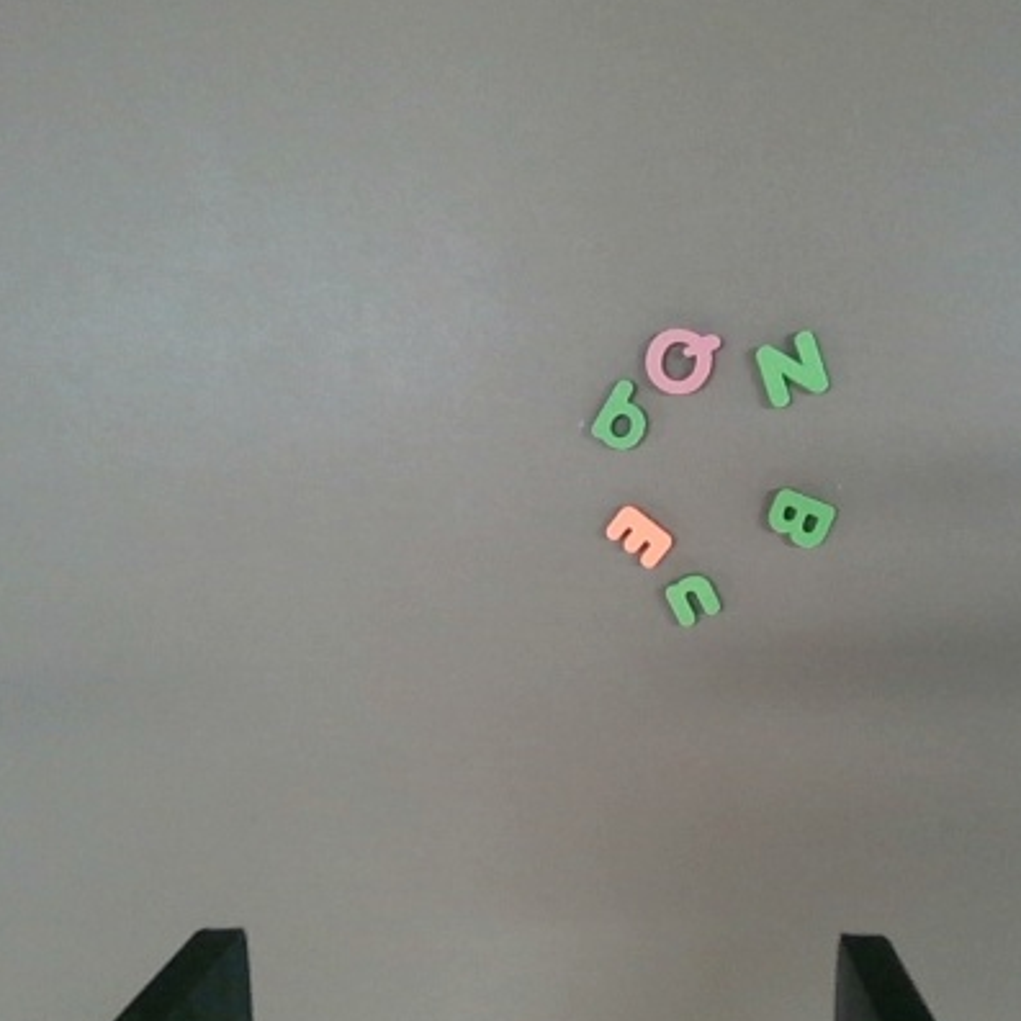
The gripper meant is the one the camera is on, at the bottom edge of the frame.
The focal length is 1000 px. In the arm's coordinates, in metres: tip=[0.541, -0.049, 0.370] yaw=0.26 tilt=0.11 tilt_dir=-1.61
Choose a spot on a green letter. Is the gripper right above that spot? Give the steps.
Green letter: at (777, 369)
Going straight down, the gripper lands at: (607, 596)
Error right in the image: about 0.088 m
Error up in the image: about 0.117 m
Image right, in the arm's axes = (cos(yaw), sin(yaw)) = (cos(0.26), sin(0.26)) = (0.966, 0.257)
Image up, in the arm's axes = (-sin(yaw), cos(yaw)) = (-0.257, 0.966)
Move = error right * image right + error up * image up = 0.088 * (0.966, 0.257) + 0.117 * (-0.257, 0.966) = (0.055, 0.136) m
New position = tip + move = (0.541, -0.049) + (0.055, 0.136) = (0.596, 0.087) m
Distance to move = sqrt(0.055^2 + 0.136^2) = 0.147 m
Lined up (within 0.02 m)? 0.147 >= 0.02, so no
